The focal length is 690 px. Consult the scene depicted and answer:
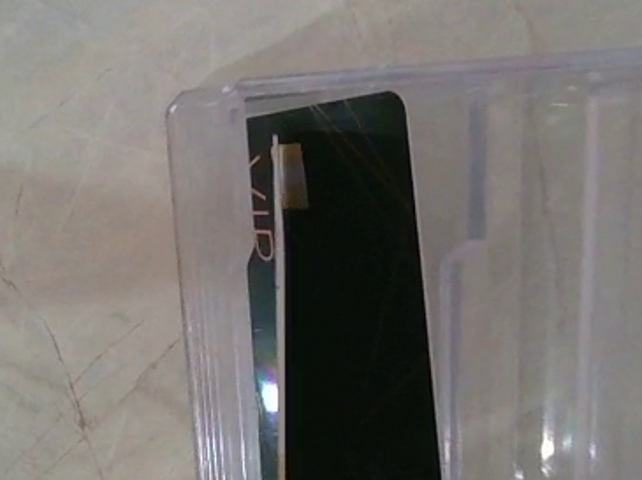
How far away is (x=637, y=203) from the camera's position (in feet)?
0.483

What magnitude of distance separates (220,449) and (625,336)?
0.092 meters

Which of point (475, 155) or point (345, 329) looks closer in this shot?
point (345, 329)

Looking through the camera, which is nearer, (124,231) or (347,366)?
(347,366)

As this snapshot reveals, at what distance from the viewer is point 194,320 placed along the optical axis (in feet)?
0.491

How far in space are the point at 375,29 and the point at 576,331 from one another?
0.076 m

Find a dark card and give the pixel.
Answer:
(359, 320)

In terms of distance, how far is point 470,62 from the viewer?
0.143m

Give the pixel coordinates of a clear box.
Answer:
(597, 303)

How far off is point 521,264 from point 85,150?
0.095m

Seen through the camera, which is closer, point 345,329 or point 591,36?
point 345,329

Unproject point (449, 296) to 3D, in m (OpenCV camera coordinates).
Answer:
(0.027, 0.012, 0.149)

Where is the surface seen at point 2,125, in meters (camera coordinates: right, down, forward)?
(-0.068, -0.024, 0.143)

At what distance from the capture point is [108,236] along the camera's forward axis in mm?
147

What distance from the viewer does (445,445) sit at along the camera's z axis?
0.501ft

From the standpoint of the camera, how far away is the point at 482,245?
0.148 metres

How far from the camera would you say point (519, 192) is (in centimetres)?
14.7

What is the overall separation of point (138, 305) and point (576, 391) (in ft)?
0.321

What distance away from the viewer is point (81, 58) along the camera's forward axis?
0.142 meters
